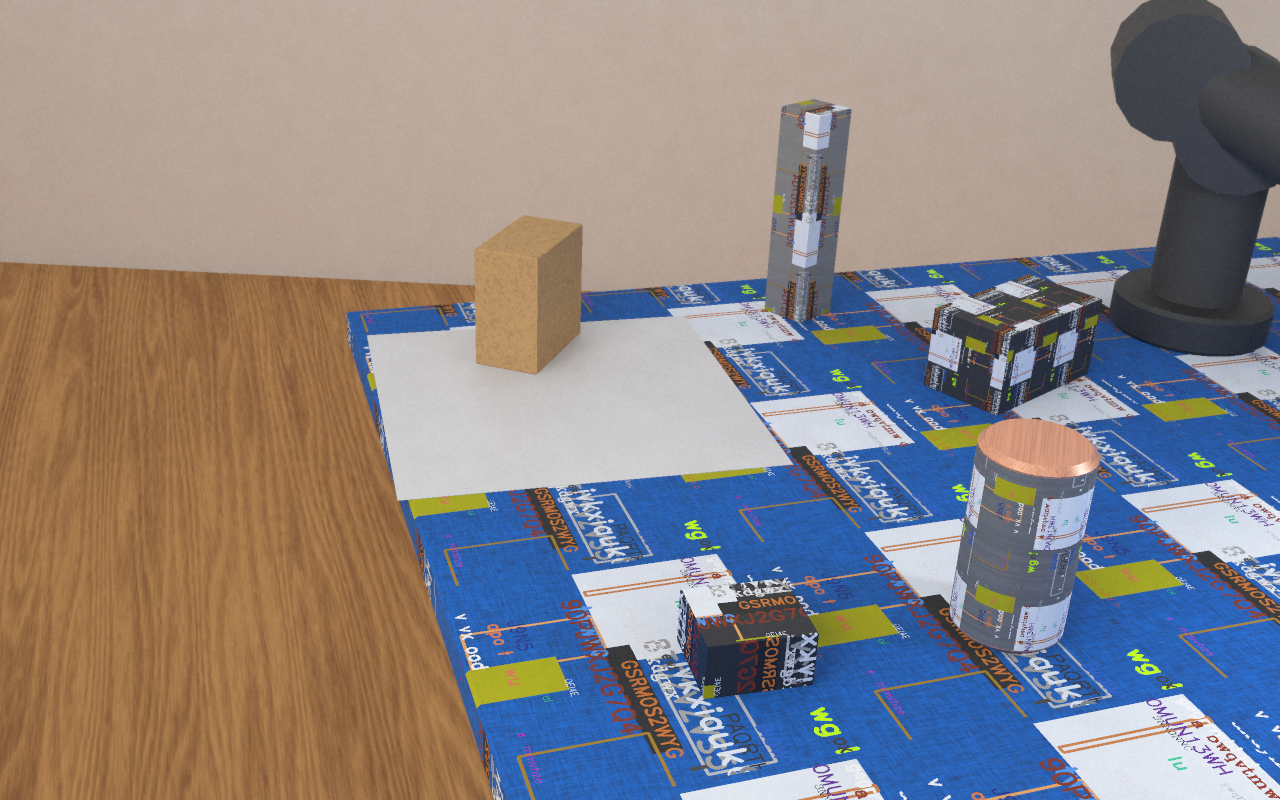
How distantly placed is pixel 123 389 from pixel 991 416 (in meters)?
2.28

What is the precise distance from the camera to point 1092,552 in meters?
0.88

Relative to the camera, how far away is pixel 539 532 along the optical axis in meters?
0.87

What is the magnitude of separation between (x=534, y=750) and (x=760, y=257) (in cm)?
283.1

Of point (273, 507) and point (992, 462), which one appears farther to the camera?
point (273, 507)

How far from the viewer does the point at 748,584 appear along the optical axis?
76.1cm

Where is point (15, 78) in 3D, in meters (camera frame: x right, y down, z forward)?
(-1.533, -0.789, 3.305)

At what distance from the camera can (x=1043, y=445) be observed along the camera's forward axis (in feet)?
2.43

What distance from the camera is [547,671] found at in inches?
29.14

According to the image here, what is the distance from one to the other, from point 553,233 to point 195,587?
4.518 ft

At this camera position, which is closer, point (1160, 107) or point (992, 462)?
point (992, 462)

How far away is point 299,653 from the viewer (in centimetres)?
207.1

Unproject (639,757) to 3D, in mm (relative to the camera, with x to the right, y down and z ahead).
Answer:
(0, 181, 680)

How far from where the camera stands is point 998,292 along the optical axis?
1104 millimetres

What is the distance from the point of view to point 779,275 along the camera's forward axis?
1.21 meters

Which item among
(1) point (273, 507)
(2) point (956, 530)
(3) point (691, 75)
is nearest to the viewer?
(2) point (956, 530)

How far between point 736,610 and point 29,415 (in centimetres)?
239.3
